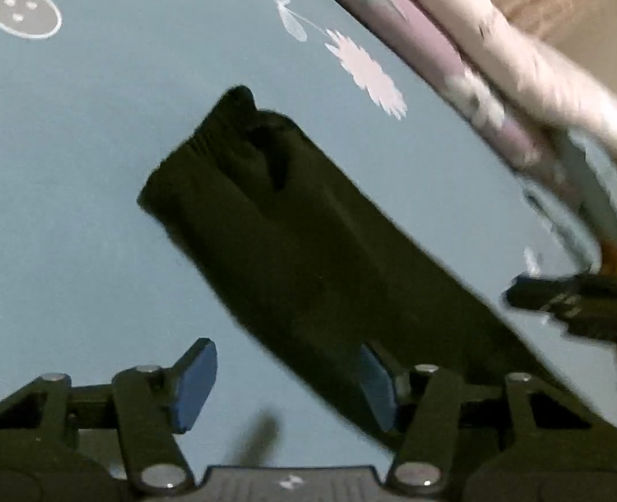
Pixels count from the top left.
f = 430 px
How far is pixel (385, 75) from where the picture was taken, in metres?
0.568 metres
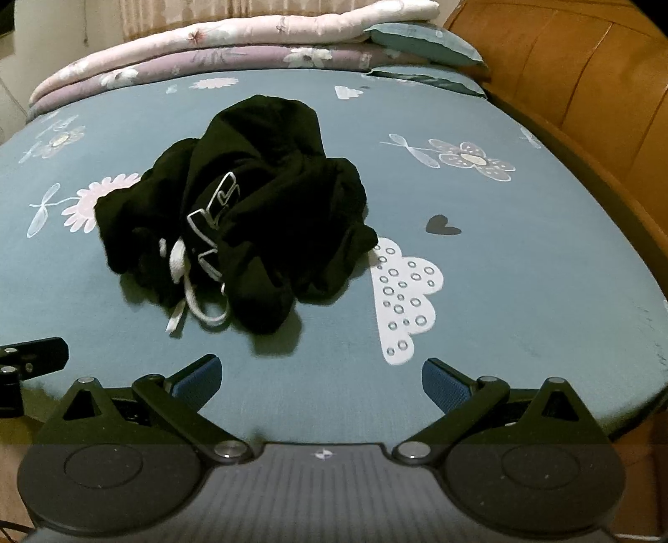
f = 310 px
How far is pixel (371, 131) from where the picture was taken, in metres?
0.489 metres
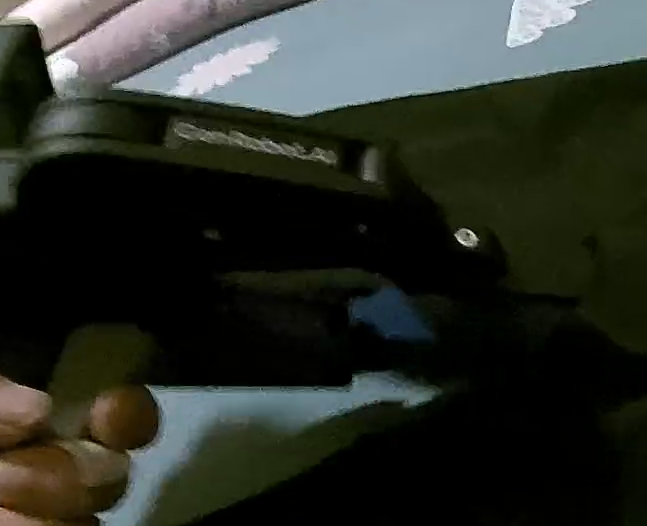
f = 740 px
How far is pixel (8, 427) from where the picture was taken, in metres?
0.173 metres
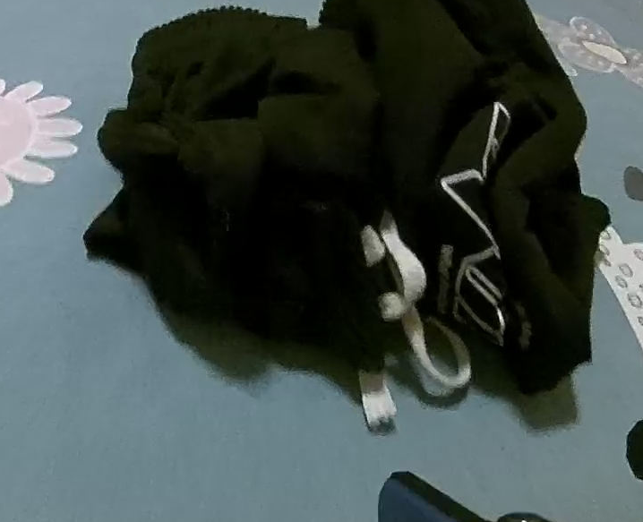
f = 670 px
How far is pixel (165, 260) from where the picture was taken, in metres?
0.248 metres
